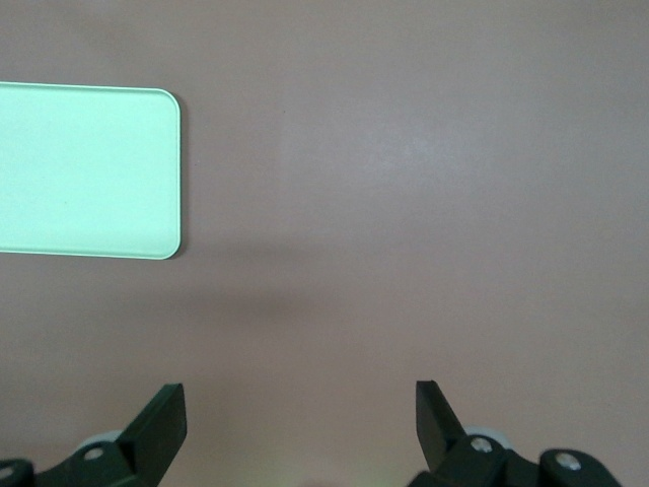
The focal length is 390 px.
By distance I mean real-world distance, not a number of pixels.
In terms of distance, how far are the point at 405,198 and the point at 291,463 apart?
0.497 m

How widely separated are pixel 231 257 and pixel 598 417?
675 millimetres

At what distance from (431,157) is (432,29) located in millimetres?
189

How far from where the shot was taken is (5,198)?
631 millimetres

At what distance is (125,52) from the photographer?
1.970 feet

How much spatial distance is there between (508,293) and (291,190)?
0.389 m

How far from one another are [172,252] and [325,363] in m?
0.311

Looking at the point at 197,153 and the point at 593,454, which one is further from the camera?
the point at 593,454

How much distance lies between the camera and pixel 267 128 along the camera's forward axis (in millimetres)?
611

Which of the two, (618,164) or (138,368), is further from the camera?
(138,368)

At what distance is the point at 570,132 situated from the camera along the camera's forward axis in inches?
23.61

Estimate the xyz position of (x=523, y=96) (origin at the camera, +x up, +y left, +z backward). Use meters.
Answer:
(0.227, -0.301, -0.595)

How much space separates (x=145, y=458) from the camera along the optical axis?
11.6 cm

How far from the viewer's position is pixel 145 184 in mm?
624

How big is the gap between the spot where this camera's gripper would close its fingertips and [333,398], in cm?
54.2

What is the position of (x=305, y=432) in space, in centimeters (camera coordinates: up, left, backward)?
(-32.5, 3.7, -67.6)

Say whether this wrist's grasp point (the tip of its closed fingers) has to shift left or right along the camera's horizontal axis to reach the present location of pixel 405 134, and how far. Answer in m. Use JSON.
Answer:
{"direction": "right", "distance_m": 0.132}

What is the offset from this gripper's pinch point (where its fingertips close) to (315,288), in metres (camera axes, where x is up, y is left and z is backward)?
(-0.011, 0.007, -0.479)

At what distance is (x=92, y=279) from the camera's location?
0.650 meters

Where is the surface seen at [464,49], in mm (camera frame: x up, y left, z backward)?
(296, -208, -588)

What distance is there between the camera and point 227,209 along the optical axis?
2.063ft

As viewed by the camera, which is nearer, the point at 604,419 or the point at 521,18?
the point at 521,18

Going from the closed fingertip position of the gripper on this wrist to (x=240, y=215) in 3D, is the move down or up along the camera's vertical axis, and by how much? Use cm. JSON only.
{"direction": "up", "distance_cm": 10.7}

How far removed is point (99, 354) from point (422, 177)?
616 millimetres

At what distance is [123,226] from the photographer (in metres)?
0.634
